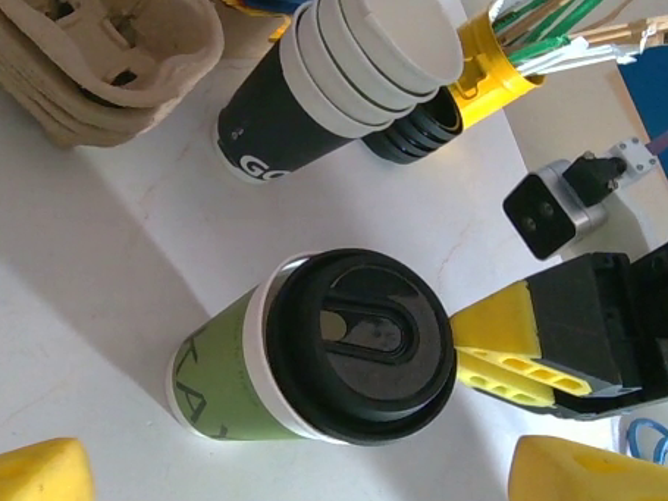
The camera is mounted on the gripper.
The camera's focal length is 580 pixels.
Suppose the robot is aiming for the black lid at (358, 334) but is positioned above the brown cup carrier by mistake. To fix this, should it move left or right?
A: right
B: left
A
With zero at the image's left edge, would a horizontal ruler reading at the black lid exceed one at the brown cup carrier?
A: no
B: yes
B
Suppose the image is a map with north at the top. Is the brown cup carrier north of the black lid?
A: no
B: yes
B
